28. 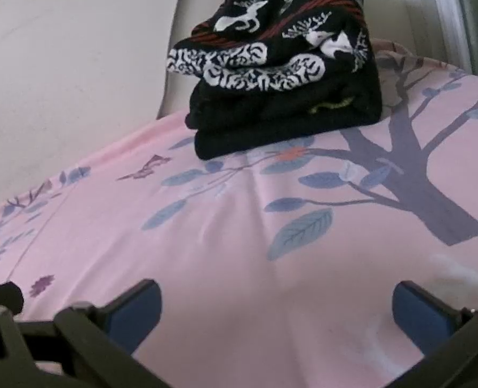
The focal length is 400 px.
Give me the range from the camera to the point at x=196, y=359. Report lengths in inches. about 6.3 in
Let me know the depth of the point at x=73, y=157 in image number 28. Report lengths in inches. about 20.6 in
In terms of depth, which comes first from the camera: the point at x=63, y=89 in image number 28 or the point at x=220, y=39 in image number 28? the point at x=220, y=39 in image number 28
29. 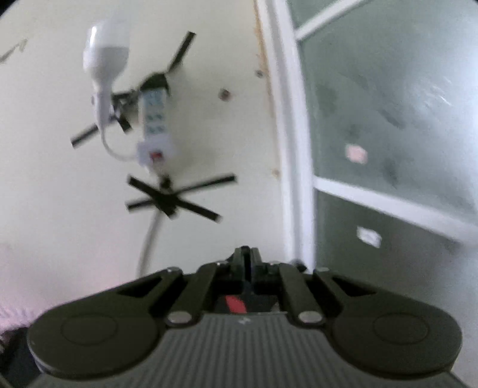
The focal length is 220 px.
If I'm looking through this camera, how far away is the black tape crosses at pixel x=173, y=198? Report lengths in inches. about 15.9 in
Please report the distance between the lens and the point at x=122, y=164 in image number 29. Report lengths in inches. about 14.6 in
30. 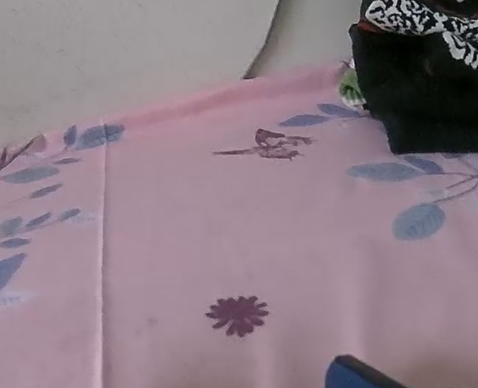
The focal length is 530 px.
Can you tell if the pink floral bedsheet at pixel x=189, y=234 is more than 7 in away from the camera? yes
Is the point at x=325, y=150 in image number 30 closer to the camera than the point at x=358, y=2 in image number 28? no
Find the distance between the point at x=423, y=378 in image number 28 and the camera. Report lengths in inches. about 2.3 in
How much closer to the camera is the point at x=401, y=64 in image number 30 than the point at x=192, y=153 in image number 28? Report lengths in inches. 2.7 in
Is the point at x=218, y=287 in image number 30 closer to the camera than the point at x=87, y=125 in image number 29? yes
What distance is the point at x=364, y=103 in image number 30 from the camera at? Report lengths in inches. about 15.8 in
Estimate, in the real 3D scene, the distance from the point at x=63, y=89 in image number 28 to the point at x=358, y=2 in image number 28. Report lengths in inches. about 15.0 in
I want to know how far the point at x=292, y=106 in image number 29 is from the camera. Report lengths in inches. about 15.6 in
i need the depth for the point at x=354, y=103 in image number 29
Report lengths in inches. about 10.5 in
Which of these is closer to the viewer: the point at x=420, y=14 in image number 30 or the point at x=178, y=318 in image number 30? the point at x=178, y=318 in image number 30
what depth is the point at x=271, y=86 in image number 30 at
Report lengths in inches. about 18.3 in
